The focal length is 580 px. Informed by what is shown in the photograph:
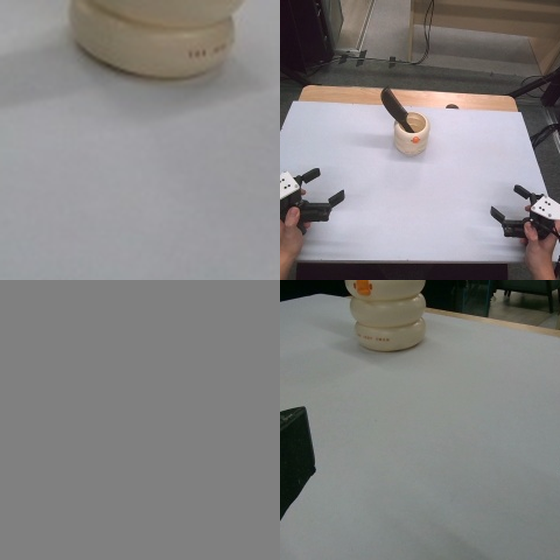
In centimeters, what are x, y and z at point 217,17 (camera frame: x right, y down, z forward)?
(4.3, -6.9, 32.3)

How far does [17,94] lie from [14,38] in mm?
65

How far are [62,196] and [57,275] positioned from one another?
4.3cm

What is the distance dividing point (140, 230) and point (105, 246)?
18mm

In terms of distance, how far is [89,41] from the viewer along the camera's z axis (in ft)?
1.104

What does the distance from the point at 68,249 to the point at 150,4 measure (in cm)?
14.6

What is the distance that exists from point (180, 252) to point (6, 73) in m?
0.151

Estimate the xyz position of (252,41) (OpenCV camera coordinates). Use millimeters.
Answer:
(79, -70, 408)

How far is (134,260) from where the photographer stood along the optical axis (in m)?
0.225

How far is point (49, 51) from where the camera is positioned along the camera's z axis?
0.347 meters

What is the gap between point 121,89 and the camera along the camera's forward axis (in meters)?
0.327

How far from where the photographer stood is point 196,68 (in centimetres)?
33.5

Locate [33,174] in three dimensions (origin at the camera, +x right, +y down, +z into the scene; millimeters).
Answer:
(-47, 15, 255)

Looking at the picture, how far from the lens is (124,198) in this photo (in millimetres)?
252

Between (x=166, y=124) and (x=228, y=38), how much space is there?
0.075 m

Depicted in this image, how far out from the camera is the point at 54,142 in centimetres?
27.6

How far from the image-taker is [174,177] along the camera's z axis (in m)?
0.269

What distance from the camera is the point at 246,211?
258 mm
